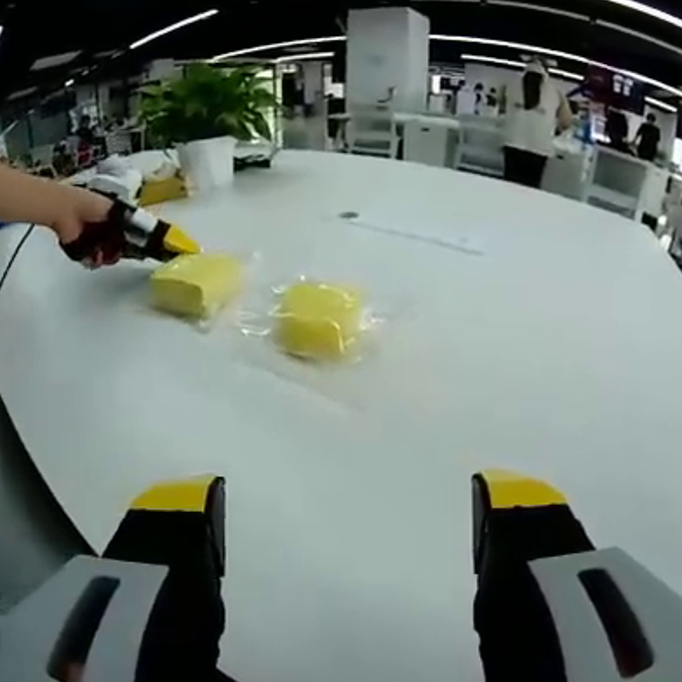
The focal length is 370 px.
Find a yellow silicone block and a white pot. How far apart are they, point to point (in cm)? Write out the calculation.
Yellow silicone block: pixel (319, 314), depth ≈ 32.5 cm
White pot: pixel (204, 159), depth ≈ 78.7 cm
Offset in the image plane ≈ 49.5 cm
Depth offset = 78.7 - 32.5 = 46.2 cm
Straight-line distance = √(offset in the image plane² + depth offset²) = √(49.5² + 46.2²) = 67.7 cm
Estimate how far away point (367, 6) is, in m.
4.035
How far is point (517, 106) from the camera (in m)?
2.094
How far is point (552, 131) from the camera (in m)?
2.076
